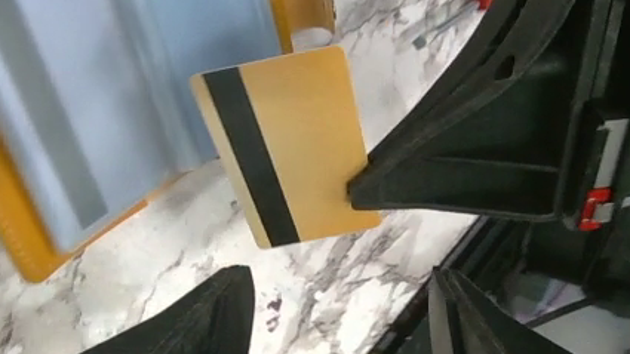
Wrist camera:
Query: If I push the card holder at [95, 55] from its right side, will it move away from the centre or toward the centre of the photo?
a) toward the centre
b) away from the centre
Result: b) away from the centre
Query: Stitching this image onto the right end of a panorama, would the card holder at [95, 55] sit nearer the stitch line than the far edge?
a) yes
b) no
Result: a) yes
